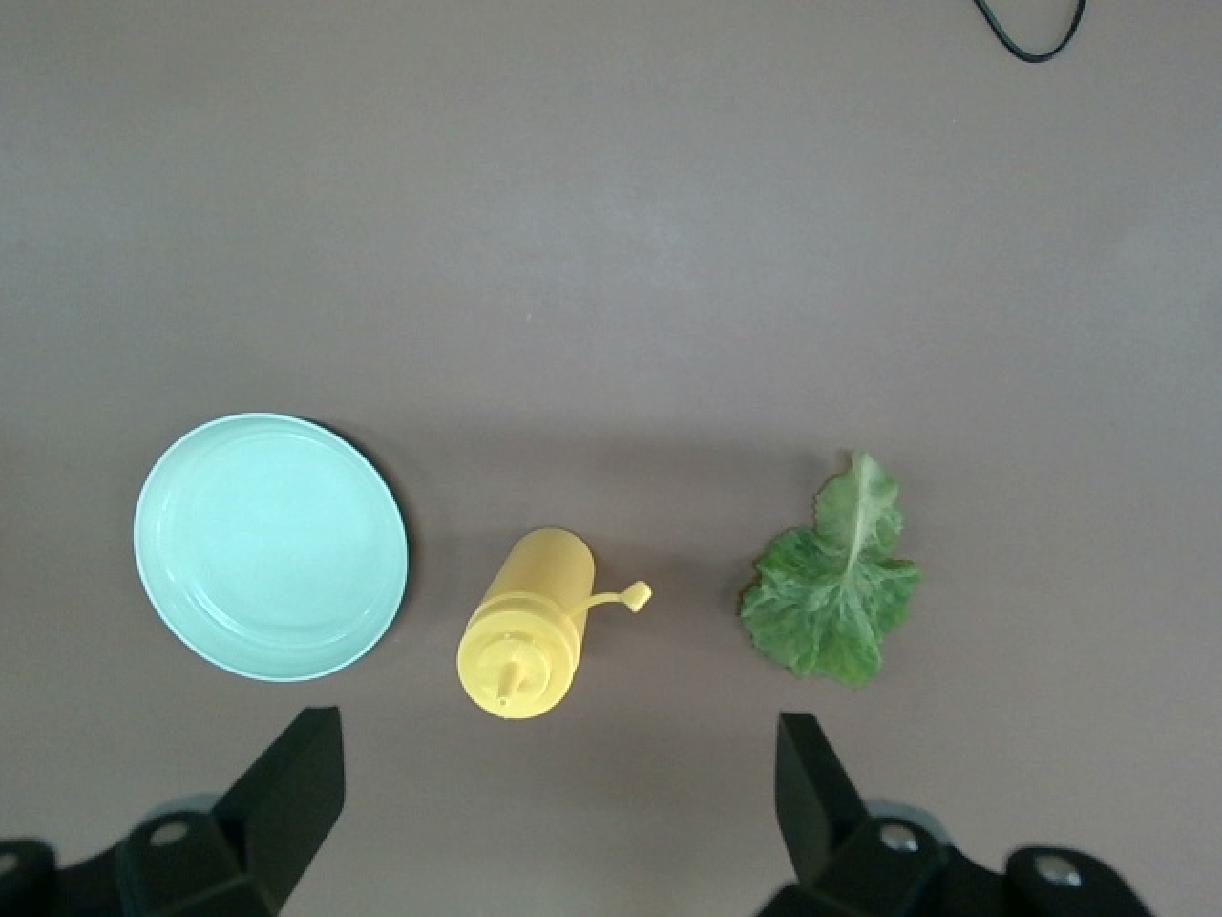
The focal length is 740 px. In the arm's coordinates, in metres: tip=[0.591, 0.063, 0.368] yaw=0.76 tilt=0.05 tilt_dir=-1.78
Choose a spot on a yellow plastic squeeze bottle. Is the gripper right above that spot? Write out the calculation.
Yellow plastic squeeze bottle: pixel (520, 650)
Spot straight below the gripper: (615, 471)
Offset right in the image ≈ -0.042 m
Offset up in the image ≈ -0.059 m
Image right, in the arm's axes = (cos(yaw), sin(yaw)) = (cos(0.76), sin(0.76)) = (0.725, 0.689)
Image up, in the arm's axes = (-sin(yaw), cos(yaw)) = (-0.689, 0.725)
Move = offset right × image right + offset up × image up = -0.042 × (0.725, 0.689) + (-0.059) × (-0.689, 0.725) = (0.010, -0.072) m
Goal = tip + move = (0.591, 0.063) + (0.010, -0.072) = (0.601, -0.009) m
Distance to move = √(0.010² + (-0.072)²) = 0.073 m
Lined up (within 0.02 m)? 0.073 ≥ 0.02, so no
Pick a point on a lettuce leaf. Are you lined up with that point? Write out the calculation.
Lettuce leaf: pixel (829, 593)
Spot straight below the gripper: (615, 471)
Offset right in the image ≈ 0.151 m
Offset up in the image ≈ -0.087 m
Image right, in the arm's axes = (cos(yaw), sin(yaw)) = (cos(0.76), sin(0.76)) = (0.725, 0.689)
Image up, in the arm's axes = (-sin(yaw), cos(yaw)) = (-0.689, 0.725)
Move = offset right × image right + offset up × image up = 0.151 × (0.725, 0.689) + (-0.087) × (-0.689, 0.725) = (0.169, 0.041) m
Goal = tip + move = (0.591, 0.063) + (0.169, 0.041) = (0.760, 0.104) m
Distance to move = √(0.169² + 0.041²) = 0.174 m
Lined up (within 0.02 m)? 0.174 ≥ 0.02, so no
